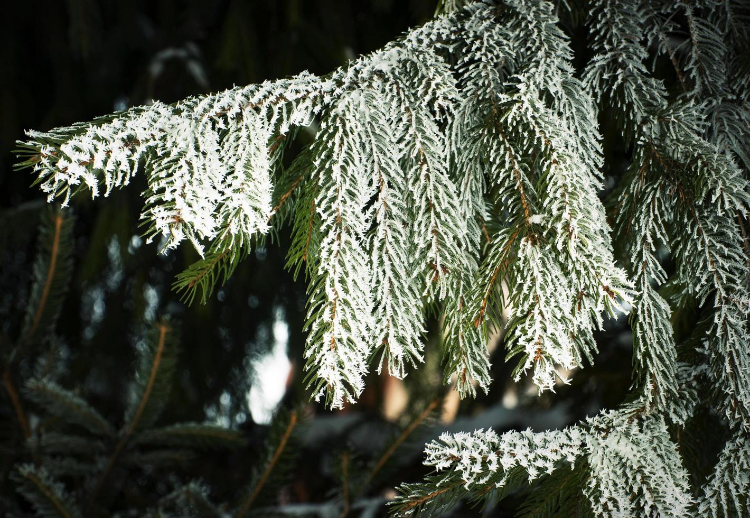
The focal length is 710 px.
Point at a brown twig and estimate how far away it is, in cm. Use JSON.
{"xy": [137, 413], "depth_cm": 55.8}
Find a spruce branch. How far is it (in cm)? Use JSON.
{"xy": [270, 463], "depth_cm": 55.5}
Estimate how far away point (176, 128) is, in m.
0.33
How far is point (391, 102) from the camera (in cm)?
35.6
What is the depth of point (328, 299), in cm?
32.2
